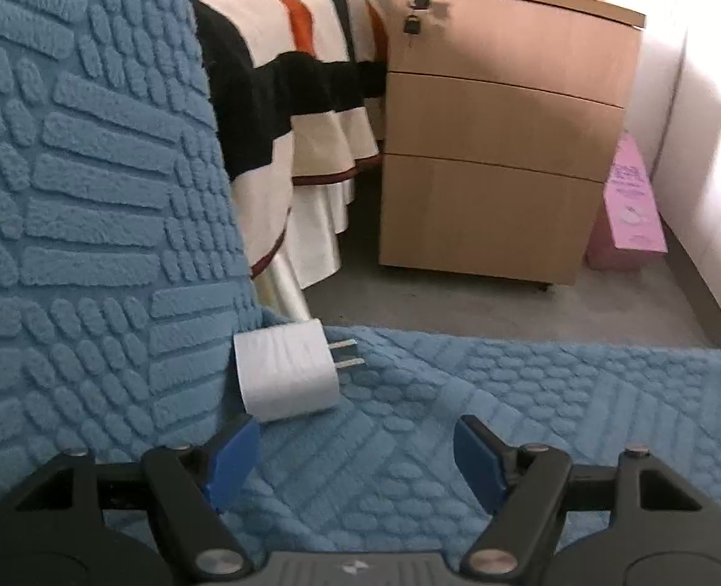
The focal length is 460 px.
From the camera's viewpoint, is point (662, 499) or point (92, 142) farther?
point (92, 142)

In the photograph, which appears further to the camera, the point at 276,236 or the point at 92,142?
the point at 276,236

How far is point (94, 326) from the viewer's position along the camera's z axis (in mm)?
119

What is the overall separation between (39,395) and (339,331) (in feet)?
0.521

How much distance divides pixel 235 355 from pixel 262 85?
0.242 m

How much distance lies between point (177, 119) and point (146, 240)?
0.047m

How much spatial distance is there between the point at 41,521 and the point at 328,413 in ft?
0.486

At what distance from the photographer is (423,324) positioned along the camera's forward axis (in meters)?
0.843

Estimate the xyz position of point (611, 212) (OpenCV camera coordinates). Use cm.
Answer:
(56.0, -18.6, 92.8)

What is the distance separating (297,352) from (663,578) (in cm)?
16.6

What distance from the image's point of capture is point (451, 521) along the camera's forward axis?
15.9 centimetres

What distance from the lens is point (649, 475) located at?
7.9cm

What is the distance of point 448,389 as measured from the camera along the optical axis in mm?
208

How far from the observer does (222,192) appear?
189 millimetres

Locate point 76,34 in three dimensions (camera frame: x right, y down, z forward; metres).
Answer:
(-0.079, -0.073, 0.097)

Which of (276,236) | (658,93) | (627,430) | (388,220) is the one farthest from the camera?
(658,93)

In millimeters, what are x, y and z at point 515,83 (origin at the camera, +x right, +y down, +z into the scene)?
(242, -329, 650)

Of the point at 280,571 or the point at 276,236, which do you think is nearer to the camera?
the point at 280,571

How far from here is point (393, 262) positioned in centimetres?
90.0

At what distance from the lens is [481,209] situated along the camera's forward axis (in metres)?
0.803

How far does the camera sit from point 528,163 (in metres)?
0.734

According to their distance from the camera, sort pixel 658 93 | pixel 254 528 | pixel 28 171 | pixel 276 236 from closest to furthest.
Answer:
pixel 28 171
pixel 254 528
pixel 276 236
pixel 658 93

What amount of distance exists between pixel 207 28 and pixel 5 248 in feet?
0.852
